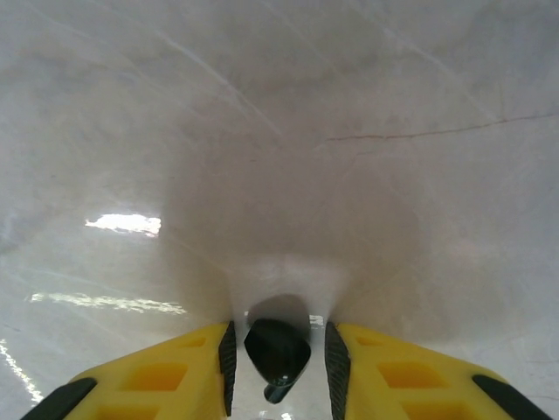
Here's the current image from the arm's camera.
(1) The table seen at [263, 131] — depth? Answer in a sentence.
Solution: The z-distance from the camera to the table seen at [263, 131] is 0.064 metres.
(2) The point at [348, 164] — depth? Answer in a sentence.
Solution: The z-distance from the camera to the point at [348, 164] is 0.067 metres.
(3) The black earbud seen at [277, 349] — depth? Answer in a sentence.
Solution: The z-distance from the camera to the black earbud seen at [277, 349] is 0.081 metres.
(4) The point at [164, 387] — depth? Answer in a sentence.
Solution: The z-distance from the camera to the point at [164, 387] is 0.071 metres.
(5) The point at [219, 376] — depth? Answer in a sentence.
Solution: The z-distance from the camera to the point at [219, 376] is 0.074 metres.
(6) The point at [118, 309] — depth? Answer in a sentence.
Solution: The z-distance from the camera to the point at [118, 309] is 0.090 metres.
